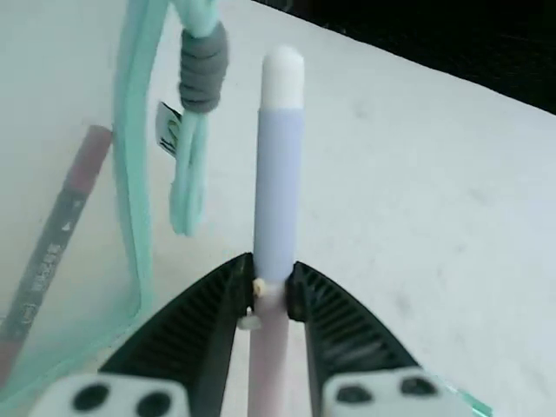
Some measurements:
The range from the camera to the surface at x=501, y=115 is 38.2 centimeters.
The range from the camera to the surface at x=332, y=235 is 28.2 centimeters.
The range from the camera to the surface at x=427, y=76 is 40.8 centimeters.
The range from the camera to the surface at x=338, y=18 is 67.1 centimeters.
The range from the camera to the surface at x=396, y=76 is 40.3 centimeters.
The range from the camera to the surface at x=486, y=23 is 52.6 centimeters.
